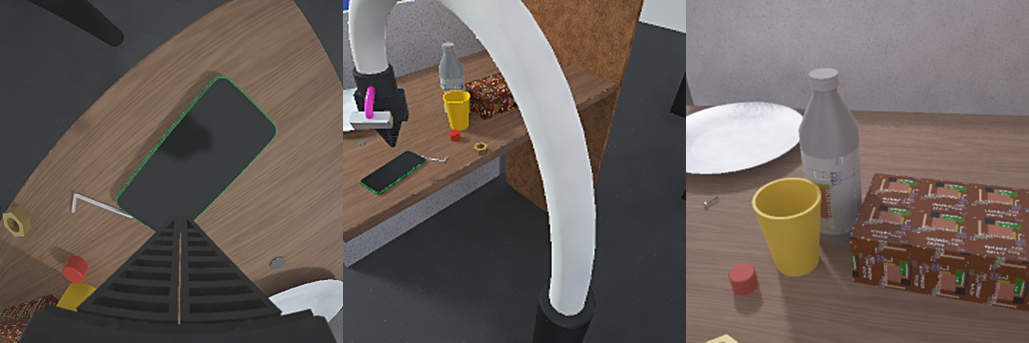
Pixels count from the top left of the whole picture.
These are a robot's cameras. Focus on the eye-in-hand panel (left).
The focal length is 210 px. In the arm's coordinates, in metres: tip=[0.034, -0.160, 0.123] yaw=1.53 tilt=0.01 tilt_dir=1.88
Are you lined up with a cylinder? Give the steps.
Cylinder: pixel (75, 268)
Spot straight below the gripper: (180, 178)
Error right in the picture ~ -0.118 m
Error up in the picture ~ -0.109 m
Picture right, in the arm's axes = (cos(yaw), sin(yaw)) = (cos(1.53), sin(1.53)) = (0.041, 0.999)
Picture up, in the arm's axes = (-sin(yaw), cos(yaw)) = (-0.999, 0.041)
Move = error right * picture right + error up * picture up = -0.118 * (0.041, 0.999) + (-0.109) * (-0.999, 0.041) = (0.104, -0.122) m
New position = tip + move = (0.034, -0.160) + (0.104, -0.122) = (0.138, -0.282) m
Distance to move = sqrt(0.104**2 + (-0.122)**2) = 0.160 m
Lined up (within 0.02 m)? 0.160 >= 0.02, so no
